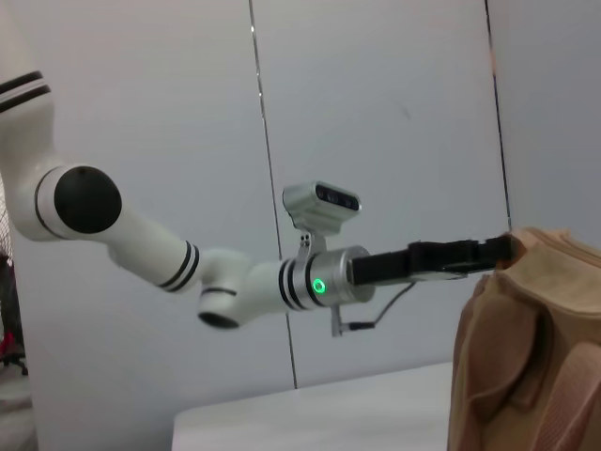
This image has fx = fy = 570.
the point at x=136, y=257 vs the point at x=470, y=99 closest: the point at x=136, y=257
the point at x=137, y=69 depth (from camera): 34 inches
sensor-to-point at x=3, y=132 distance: 19 inches
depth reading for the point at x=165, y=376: 34 inches
